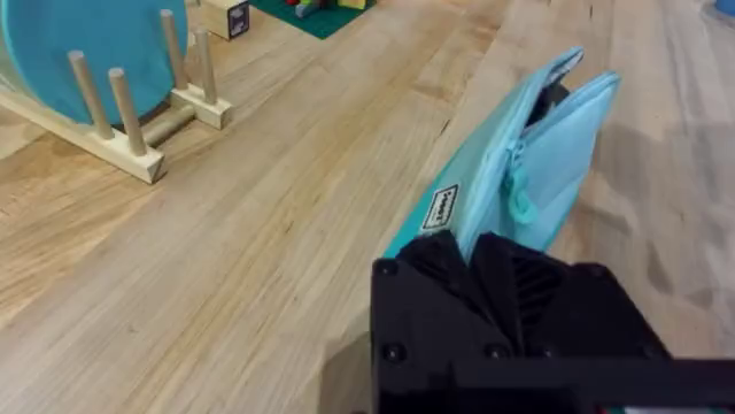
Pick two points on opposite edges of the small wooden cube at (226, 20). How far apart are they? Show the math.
Physical size ~ 3.9 cm
Endpoints: (203, 20), (248, 20)
Size in the image = 248 - 203 = 45 px
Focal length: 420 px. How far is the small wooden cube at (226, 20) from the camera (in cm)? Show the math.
Distance = focal length * physical size / size in the image = 420 * 3.9 / 45 = 36.4 cm
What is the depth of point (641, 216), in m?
0.34
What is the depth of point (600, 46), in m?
0.53
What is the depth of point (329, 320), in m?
0.23
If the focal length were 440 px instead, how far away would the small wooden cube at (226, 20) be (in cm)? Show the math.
Distance = focal length * physical size / size in the image = 440 * 3.9 / 45 = 38.1 cm
